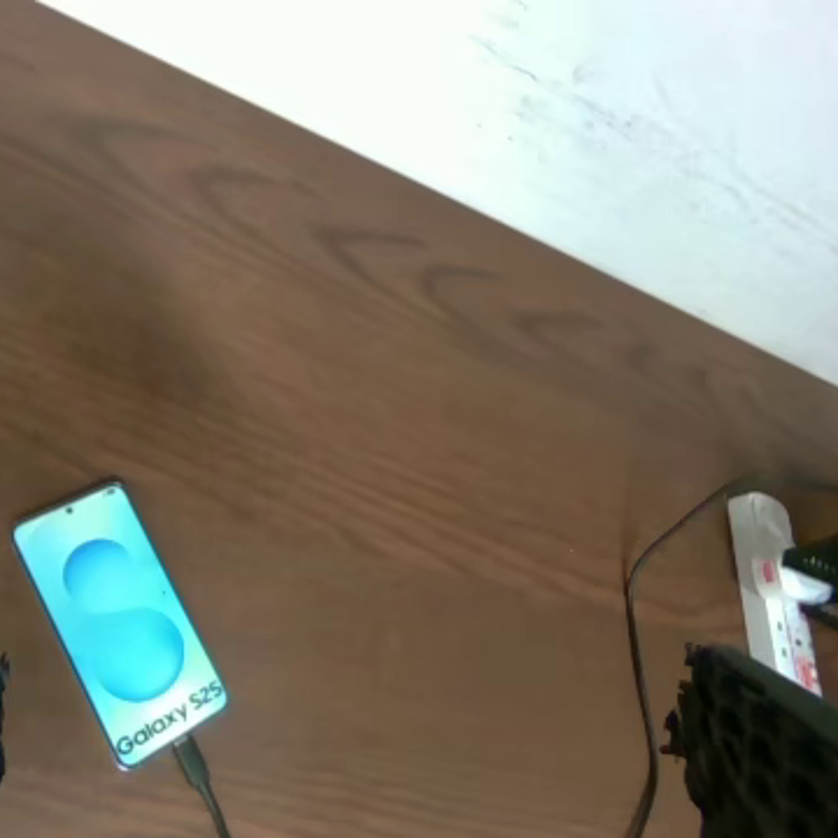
<question>Looking down the gripper's axis, how far ahead of the tips is the phone?</question>
<answer>25.0 centimeters</answer>
<question>Tell me which way, left or right, the TCP should go for the phone.</question>
<answer>Left</answer>
